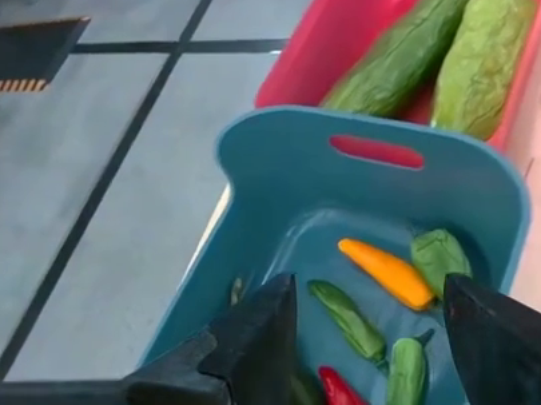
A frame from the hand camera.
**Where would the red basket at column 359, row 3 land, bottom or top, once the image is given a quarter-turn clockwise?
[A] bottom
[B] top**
[A] bottom

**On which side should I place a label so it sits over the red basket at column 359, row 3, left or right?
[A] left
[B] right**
[B] right

